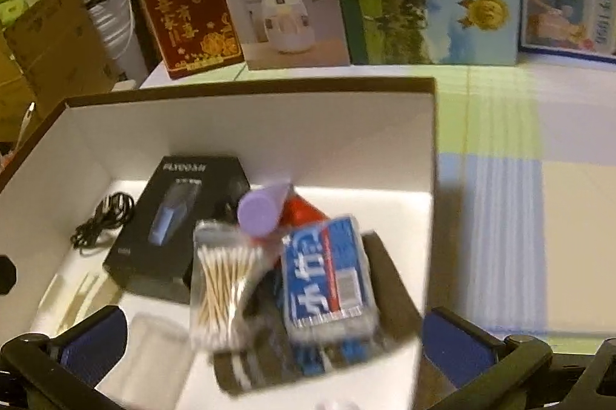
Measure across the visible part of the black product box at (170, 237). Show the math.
Actual size ≈ 13.6 cm
Endpoints: (138, 294), (218, 155)
Size in pixels = √((218 − 138)² + (294 − 155)²) = 160 px
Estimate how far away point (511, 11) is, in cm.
41.3
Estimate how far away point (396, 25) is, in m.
0.47
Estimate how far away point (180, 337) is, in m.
0.33
